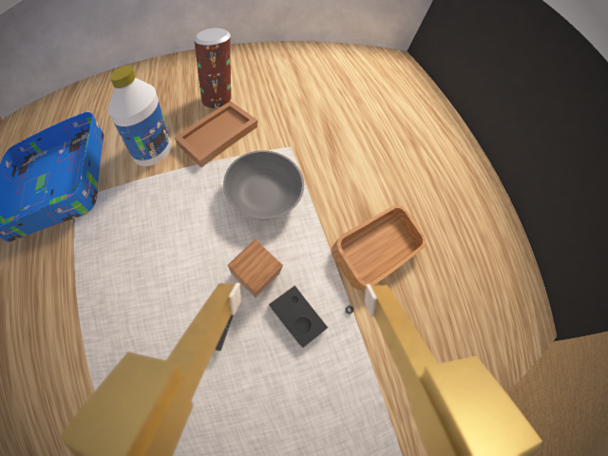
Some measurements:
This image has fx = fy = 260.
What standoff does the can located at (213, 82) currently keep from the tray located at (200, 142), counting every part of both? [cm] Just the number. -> 0.9
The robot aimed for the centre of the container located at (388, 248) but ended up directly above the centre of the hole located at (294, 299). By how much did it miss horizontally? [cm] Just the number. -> 13.7
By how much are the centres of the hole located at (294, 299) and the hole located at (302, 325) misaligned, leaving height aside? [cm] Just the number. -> 3.1
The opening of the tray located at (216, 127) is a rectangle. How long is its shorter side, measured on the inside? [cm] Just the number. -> 4.9
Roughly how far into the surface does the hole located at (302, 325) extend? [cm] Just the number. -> 0.5
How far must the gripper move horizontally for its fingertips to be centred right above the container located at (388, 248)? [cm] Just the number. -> 16.1
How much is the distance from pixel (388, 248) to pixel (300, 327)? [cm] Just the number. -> 16.0
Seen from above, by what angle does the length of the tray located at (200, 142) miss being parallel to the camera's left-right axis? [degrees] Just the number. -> 50
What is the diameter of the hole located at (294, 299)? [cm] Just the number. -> 0.8
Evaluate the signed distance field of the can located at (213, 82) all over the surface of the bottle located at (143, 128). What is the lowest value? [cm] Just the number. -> 8.3
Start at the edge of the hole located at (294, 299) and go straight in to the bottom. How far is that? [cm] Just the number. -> 0.4
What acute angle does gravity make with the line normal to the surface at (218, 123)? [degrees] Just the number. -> 1
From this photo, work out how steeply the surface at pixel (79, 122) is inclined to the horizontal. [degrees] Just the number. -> 90
